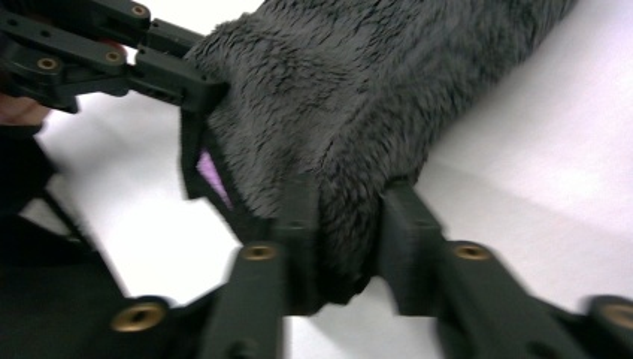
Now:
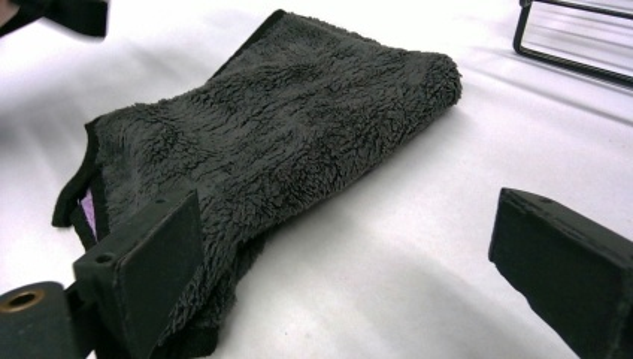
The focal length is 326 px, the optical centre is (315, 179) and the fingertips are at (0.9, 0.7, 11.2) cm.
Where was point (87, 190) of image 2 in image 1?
[201, 152]
